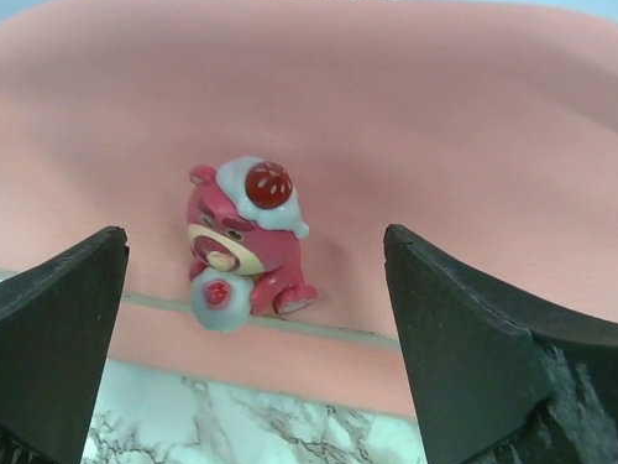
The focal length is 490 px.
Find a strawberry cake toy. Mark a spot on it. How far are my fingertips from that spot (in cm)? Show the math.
Where the fingertips would meet: pixel (252, 239), depth ~ 14.9 cm
Strawberry cake toy: pixel (246, 227), depth ~ 13.7 cm
Forward = object depth - fingertip depth = 13.7 - 14.9 = -1.2 cm
Right of the fingertips ~ -0.1 cm
Down from the fingertips ~ -0.5 cm
Distance = sqrt(forward**2 + right**2 + down**2) = sqrt((-1.2)**2 + (-0.1)**2 + (-0.5)**2) = 1.3 cm
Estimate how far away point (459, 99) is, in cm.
21.7
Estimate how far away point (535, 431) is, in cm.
6.5
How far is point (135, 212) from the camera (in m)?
0.204
